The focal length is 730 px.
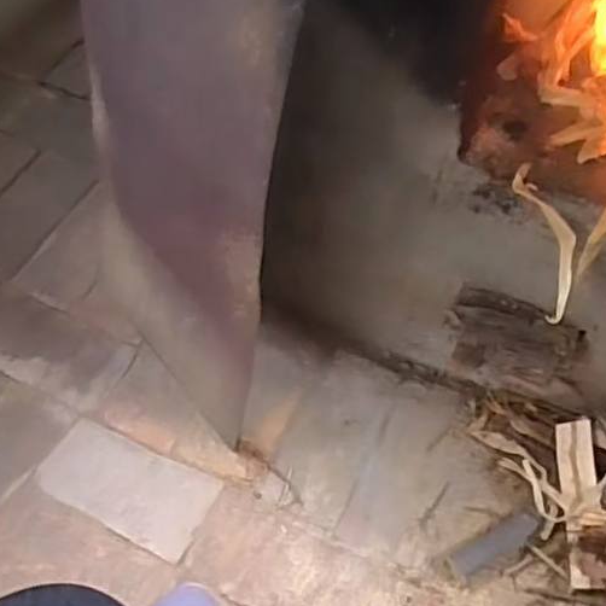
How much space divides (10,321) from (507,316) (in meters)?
0.677

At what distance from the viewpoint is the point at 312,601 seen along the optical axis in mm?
791

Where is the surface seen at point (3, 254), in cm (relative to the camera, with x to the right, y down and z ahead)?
(-45.2, -7.4, 107.8)

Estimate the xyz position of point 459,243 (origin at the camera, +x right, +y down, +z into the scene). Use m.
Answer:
(0.165, -0.064, 0.773)

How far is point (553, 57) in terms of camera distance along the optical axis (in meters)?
0.712

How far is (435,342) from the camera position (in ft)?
2.984

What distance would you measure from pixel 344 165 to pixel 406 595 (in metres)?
0.465

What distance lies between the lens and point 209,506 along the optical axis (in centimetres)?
85.6

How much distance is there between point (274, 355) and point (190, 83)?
0.441 metres

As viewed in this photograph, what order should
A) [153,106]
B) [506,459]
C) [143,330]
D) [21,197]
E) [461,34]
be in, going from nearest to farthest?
[461,34], [153,106], [506,459], [143,330], [21,197]

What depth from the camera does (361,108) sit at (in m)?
0.681

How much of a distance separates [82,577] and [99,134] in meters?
0.503

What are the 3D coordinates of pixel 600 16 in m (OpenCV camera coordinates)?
(0.298, -0.288, 0.729)

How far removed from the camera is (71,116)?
4.014 feet

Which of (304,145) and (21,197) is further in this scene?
(21,197)

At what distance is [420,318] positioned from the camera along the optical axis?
0.890m

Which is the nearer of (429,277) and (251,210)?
(251,210)

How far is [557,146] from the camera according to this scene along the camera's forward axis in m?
0.679

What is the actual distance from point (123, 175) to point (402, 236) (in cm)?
33.2

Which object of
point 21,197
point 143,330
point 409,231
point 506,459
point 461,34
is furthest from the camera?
point 21,197

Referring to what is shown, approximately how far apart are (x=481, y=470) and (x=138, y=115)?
0.561 meters

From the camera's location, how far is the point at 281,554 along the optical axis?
0.820 metres

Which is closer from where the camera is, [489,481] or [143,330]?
[489,481]
